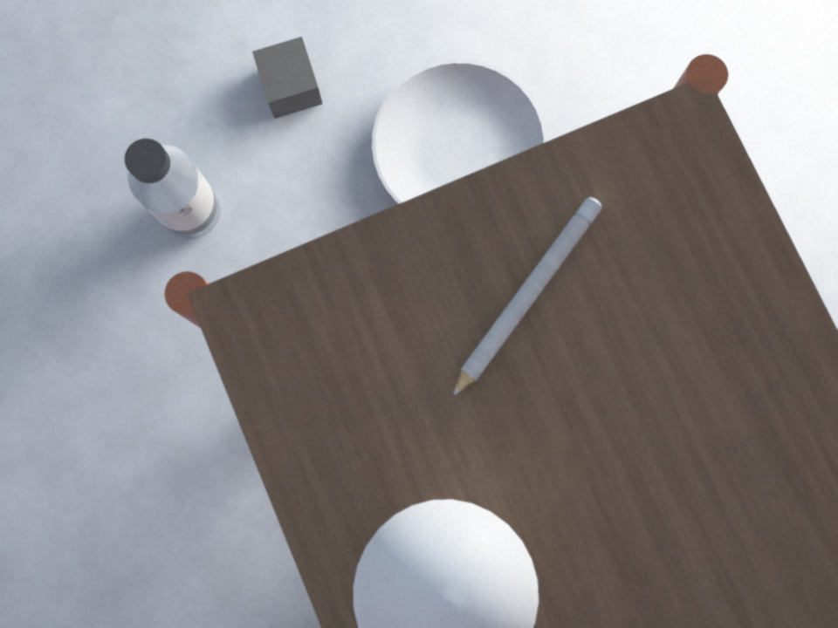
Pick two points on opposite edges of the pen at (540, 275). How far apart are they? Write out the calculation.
Real size ≈ 9.9 cm
Endpoints: (454, 393), (596, 200)
Size in the image = √((596 − 454)² + (393 − 200)²) = 240 px
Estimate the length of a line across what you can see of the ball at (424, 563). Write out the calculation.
Real size ≈ 6.1 cm
Endpoints: (359, 563), (532, 563)
Size in the image = 532 − 359 = 173 px
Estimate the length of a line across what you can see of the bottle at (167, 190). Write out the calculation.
Real size ≈ 4.8 cm
Endpoints: (148, 210), (193, 165)
Size in the image = √((193 − 148)² + (210 − 165)²) = 64 px
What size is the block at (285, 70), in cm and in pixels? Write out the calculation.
Real size ≈ 5.8 cm
Endpoints: (277, 44), (298, 111)
Size in the image = √((298 − 277)² + (111 − 44)²) = 70 px
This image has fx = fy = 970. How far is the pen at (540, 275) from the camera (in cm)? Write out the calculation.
Depth = focal length × real size / size in the image = 970 × 9.9 / 240 = 40.0 cm
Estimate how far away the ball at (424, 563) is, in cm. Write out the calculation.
Depth = focal length × real size / size in the image = 970 × 6.1 / 173 = 34.2 cm
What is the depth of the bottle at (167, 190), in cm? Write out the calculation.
Depth = focal length × real size / size in the image = 970 × 4.8 / 64 = 72.8 cm
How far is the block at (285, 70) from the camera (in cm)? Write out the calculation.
Depth = focal length × real size / size in the image = 970 × 5.8 / 70 = 80.4 cm
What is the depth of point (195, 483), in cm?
80.4
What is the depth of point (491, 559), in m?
0.330
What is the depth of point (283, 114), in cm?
85.1
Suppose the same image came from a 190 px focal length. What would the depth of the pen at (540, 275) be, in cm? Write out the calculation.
Depth = focal length × real size / size in the image = 190 × 9.9 / 240 = 7.8 cm
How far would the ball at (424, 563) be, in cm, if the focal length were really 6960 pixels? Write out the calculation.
Depth = focal length × real size / size in the image = 6960 × 6.1 / 173 = 245.4 cm
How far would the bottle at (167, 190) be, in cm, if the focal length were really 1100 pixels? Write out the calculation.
Depth = focal length × real size / size in the image = 1100 × 4.8 / 64 = 82.5 cm
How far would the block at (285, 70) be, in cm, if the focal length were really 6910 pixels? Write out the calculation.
Depth = focal length × real size / size in the image = 6910 × 5.8 / 70 = 572.5 cm
